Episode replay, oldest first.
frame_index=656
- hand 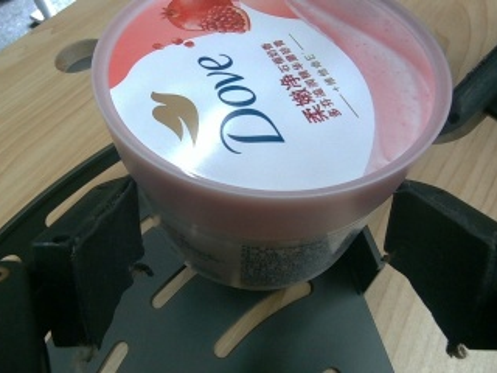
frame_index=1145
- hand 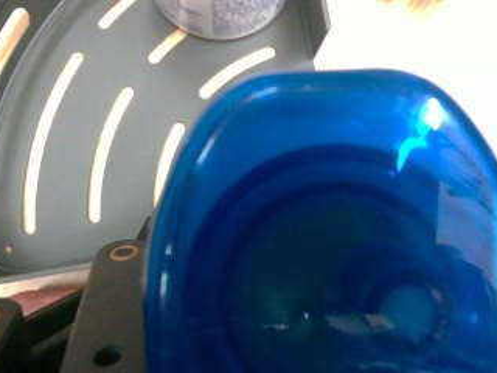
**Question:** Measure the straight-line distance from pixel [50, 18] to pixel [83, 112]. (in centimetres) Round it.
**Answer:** Just about 6 cm.

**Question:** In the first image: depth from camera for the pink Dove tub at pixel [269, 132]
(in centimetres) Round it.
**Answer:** 7 cm from the camera.

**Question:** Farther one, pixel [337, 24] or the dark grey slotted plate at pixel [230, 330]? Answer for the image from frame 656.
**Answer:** Looks like the dark grey slotted plate at pixel [230, 330].

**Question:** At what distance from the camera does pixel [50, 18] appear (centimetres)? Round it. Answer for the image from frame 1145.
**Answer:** The camera is 21 cm from pixel [50, 18].

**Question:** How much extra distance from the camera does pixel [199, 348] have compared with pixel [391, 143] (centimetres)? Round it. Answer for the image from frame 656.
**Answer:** Depth difference is 9 cm.

